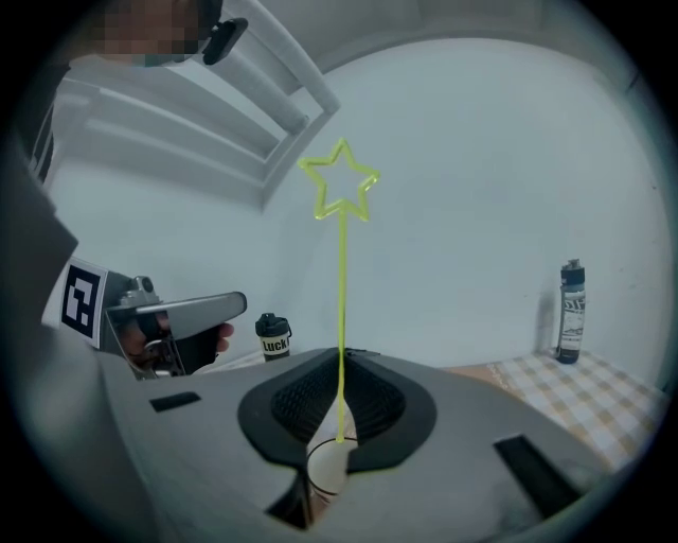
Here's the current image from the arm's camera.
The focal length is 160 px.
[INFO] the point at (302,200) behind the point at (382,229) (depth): 159 millimetres
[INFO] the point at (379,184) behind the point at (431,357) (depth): 93 millimetres
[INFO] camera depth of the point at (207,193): 543 millimetres
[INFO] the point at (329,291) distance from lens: 574 millimetres
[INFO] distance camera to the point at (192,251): 487 millimetres
